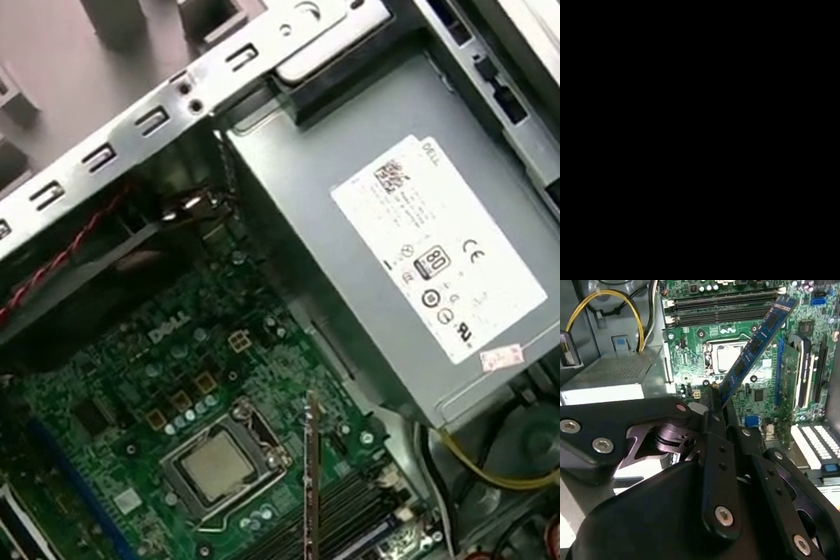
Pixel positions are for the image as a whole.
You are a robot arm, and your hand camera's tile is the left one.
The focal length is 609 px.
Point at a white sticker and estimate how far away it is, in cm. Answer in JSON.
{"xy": [444, 260], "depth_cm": 22.0}
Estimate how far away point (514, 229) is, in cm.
22.0
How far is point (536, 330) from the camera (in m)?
0.22
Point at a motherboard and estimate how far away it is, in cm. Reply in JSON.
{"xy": [139, 436], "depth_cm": 36.2}
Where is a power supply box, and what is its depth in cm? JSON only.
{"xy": [306, 193], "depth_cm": 22.0}
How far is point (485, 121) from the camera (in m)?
0.22
